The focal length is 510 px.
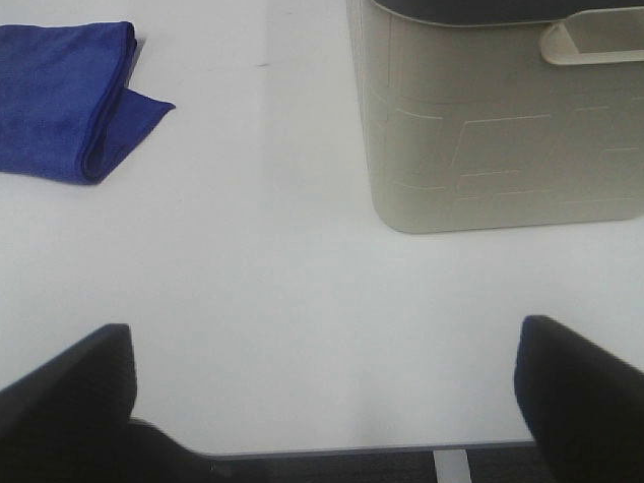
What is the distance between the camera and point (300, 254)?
391mm

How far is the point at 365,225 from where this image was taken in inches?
15.90

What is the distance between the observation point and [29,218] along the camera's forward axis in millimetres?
416

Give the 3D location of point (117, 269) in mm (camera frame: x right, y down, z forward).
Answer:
(-155, 21, 389)

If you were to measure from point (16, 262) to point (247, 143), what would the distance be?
0.20 meters

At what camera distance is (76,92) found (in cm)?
45.4

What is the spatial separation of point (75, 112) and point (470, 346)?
1.227 ft

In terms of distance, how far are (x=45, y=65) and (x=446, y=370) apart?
1.470 ft

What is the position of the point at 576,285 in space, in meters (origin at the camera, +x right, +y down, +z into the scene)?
(0.184, 0.031, 0.372)

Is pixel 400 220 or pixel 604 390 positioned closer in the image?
pixel 604 390

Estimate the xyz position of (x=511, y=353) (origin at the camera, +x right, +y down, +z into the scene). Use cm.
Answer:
(12.7, 7.5, 34.7)

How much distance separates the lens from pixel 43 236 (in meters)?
0.41

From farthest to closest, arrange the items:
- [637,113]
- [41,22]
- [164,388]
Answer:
[41,22], [164,388], [637,113]

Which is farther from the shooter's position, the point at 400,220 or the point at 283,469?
the point at 400,220

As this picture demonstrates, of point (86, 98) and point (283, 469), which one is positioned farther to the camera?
point (86, 98)

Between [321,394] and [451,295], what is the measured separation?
0.384ft

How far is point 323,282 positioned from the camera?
1.242 feet

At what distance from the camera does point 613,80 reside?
0.846ft

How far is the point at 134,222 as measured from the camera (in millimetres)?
412

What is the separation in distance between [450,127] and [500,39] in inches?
2.44

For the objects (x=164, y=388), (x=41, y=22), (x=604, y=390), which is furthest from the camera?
(x=41, y=22)

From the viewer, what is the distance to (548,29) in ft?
0.74

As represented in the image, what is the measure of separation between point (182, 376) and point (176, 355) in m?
0.02
